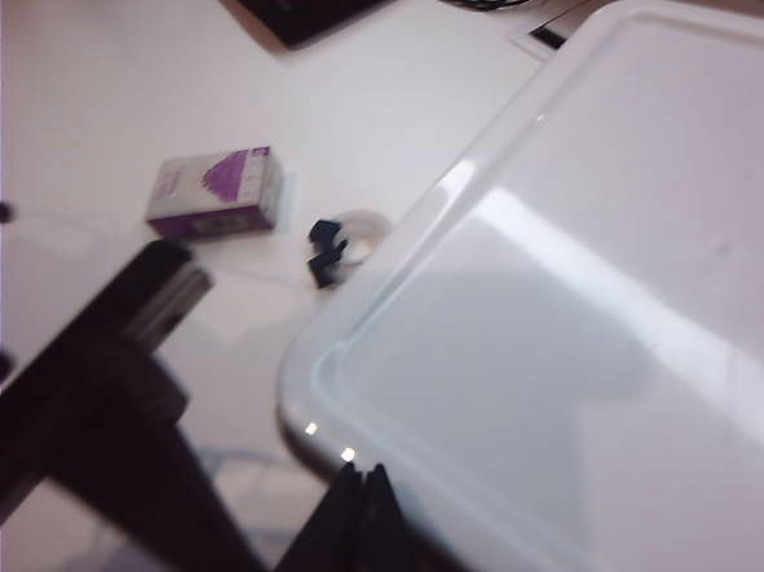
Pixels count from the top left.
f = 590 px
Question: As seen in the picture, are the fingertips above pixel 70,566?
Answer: Yes

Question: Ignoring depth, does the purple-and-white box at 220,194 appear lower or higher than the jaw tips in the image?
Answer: Higher

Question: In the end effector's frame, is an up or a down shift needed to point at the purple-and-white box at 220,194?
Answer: Down

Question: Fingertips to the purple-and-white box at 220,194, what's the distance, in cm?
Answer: Approximately 30.2 centimetres

